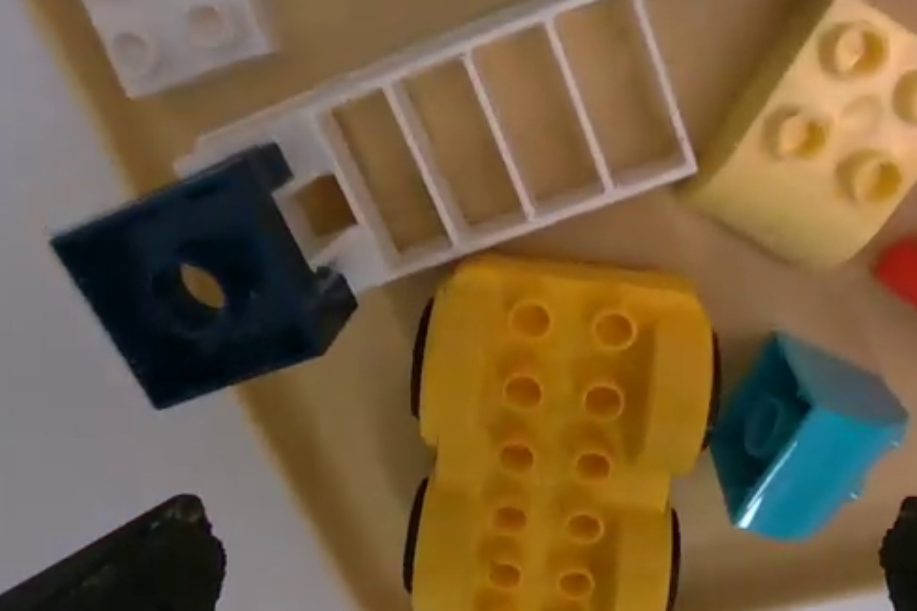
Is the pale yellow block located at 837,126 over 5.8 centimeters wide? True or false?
False

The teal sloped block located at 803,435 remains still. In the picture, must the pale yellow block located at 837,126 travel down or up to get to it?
Down

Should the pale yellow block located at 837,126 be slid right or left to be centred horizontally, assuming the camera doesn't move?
Left

